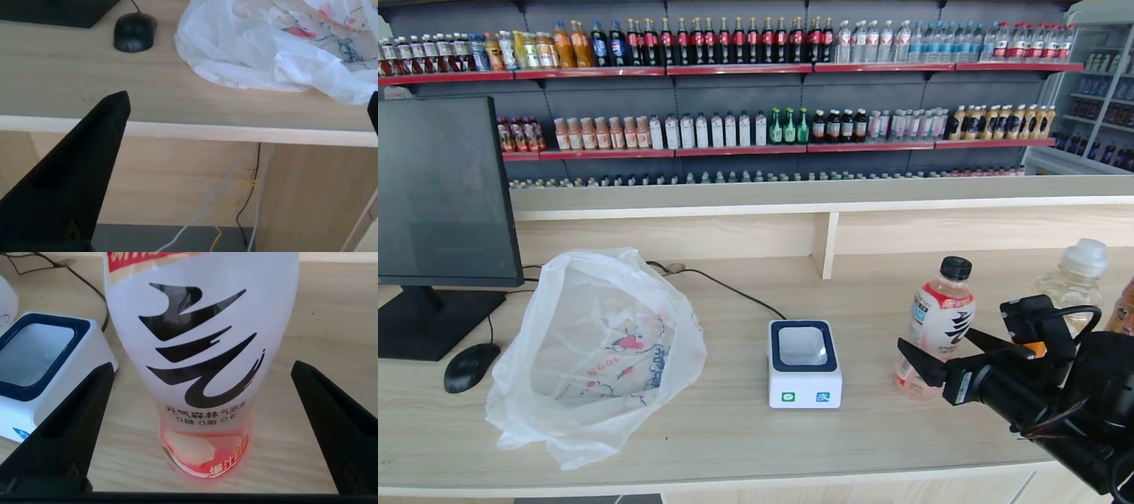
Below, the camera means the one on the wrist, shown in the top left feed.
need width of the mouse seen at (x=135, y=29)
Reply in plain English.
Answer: Close to 5.0 cm.
